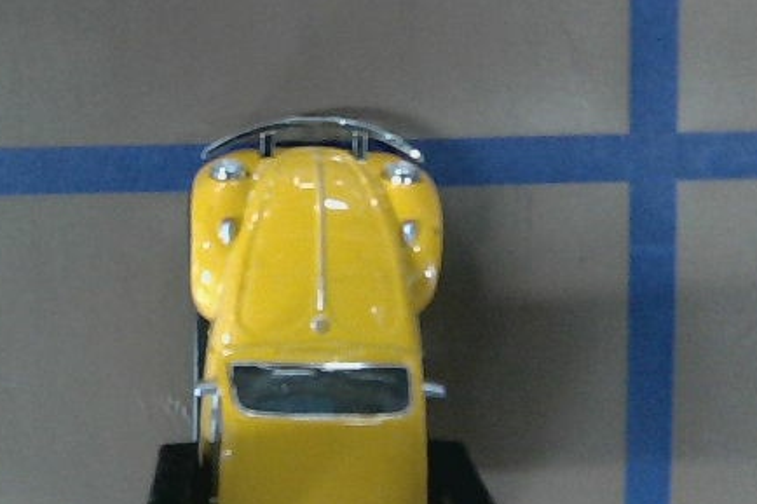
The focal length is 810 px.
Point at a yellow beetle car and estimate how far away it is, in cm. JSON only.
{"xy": [316, 217], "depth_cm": 14.5}
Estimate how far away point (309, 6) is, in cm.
16.9
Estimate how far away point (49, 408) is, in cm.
17.7
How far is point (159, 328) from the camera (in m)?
0.175
